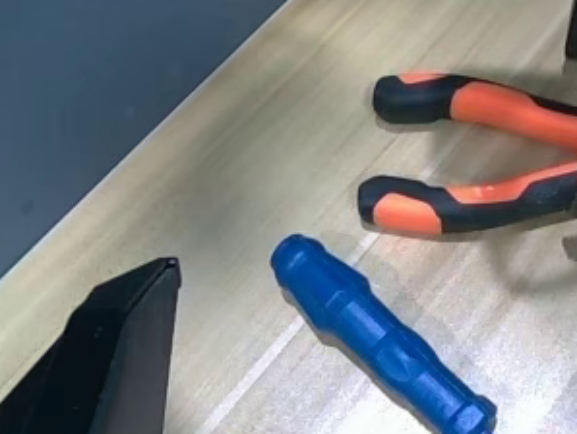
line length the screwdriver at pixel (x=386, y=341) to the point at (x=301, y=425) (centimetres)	3.9
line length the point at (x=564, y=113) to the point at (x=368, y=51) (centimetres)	8.3
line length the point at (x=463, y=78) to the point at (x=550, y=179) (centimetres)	5.5
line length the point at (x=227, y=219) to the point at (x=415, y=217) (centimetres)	6.8
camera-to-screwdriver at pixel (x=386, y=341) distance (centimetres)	22.5
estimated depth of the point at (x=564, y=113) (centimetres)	26.0
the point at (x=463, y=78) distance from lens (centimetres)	27.8
